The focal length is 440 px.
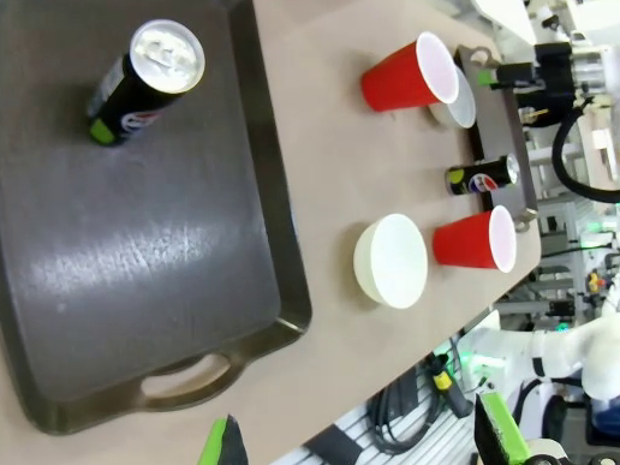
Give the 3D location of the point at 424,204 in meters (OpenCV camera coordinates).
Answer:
(0.184, -0.045, 0.684)

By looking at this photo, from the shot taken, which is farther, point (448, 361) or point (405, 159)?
point (448, 361)

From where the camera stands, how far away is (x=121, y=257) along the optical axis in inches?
13.62

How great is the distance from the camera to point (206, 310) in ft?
1.316

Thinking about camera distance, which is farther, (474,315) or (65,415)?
(474,315)

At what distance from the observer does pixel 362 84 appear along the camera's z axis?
0.600m

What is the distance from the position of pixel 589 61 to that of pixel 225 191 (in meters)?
0.580

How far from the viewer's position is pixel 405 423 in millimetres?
850

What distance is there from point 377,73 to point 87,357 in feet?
1.635

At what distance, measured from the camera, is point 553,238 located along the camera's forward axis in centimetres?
257.0

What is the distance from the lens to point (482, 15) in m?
1.181

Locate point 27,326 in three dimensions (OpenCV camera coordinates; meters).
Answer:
(-0.217, 0.069, 0.280)

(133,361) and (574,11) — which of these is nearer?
(133,361)

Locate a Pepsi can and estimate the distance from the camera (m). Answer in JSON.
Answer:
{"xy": [145, 78], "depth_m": 0.238}

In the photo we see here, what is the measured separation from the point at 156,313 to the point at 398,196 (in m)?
0.403

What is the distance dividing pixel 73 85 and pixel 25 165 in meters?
0.081

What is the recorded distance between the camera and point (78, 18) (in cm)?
32.3

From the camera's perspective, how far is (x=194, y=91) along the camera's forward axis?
41.3 cm
